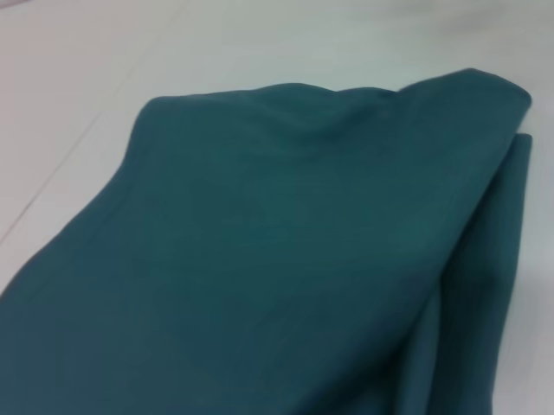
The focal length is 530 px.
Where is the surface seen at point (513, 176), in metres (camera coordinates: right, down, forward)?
(0.114, -0.016, 0.252)

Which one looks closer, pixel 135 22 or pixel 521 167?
pixel 521 167

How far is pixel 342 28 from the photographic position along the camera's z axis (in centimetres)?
45.0

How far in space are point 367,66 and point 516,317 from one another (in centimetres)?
23.4

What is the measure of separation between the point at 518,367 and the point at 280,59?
0.325 metres

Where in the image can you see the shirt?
(259, 260)

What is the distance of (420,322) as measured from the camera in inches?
8.85

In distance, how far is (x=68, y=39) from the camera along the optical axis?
702 millimetres

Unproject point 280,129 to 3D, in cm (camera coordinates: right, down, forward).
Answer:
(0.5, -4.8, 30.7)

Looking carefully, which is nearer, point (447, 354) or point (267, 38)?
point (447, 354)

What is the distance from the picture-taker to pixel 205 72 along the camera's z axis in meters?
0.494

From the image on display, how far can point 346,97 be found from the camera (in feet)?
1.018

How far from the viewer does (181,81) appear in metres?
0.499

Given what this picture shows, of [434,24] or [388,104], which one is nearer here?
[388,104]

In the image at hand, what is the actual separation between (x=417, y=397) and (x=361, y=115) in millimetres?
154

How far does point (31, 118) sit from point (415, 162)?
0.457 metres

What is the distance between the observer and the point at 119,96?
0.529 metres

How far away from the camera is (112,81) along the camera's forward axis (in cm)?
55.9
